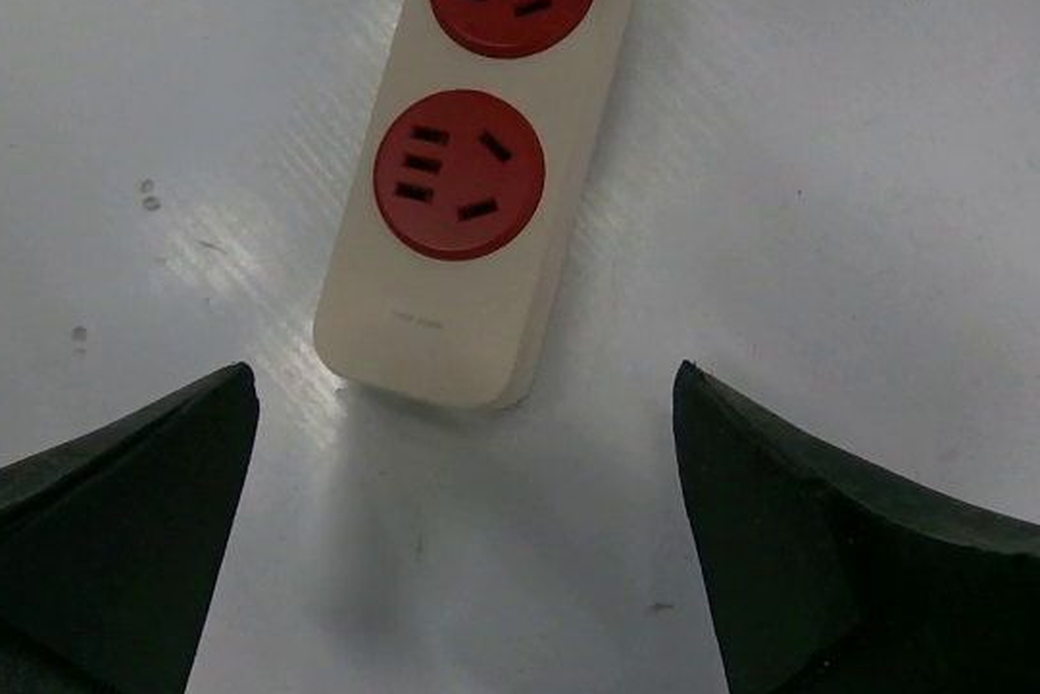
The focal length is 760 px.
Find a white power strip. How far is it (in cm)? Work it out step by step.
Pixel: (425, 322)
Endpoints: (386, 75), (597, 132)
Size in the image = √((597 − 386)² + (132 − 75)²) = 219 px
True size ≈ 4.8 cm
Depth = focal length × true size / size in the image = 760 × 4.8 / 219 = 16.7 cm
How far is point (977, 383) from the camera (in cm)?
17.6
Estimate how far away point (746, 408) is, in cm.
11.9
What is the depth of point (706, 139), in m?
0.187
